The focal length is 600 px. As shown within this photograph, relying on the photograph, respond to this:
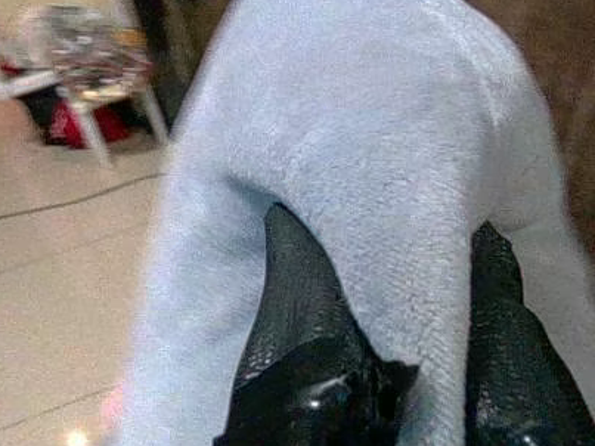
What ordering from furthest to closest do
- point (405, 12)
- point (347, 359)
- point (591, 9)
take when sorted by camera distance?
1. point (591, 9)
2. point (405, 12)
3. point (347, 359)

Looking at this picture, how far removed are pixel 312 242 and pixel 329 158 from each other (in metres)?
0.012

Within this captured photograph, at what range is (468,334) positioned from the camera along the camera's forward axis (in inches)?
2.39

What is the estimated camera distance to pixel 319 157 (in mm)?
75

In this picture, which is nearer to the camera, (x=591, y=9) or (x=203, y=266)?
(x=203, y=266)

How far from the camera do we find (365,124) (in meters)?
0.074

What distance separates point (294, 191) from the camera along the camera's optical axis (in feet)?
0.248

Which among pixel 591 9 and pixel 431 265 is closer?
pixel 431 265

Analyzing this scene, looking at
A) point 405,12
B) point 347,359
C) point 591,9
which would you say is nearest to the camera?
point 347,359

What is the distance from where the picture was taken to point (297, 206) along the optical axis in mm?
74

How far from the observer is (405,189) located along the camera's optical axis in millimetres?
65

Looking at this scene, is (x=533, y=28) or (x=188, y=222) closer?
(x=188, y=222)

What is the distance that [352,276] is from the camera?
0.064 metres

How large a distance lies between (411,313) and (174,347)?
6.9 cm

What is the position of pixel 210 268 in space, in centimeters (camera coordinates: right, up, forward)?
(-1.6, -0.8, 11.6)

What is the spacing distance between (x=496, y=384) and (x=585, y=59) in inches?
23.68

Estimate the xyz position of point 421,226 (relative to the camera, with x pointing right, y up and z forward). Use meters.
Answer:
(0.013, 0.000, 0.063)

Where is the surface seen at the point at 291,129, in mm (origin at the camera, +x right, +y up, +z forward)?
(-1, 14, 86)

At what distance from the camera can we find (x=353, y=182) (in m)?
0.068

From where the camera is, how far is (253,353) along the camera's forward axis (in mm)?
62

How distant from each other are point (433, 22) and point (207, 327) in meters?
0.068

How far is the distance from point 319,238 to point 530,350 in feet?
0.082
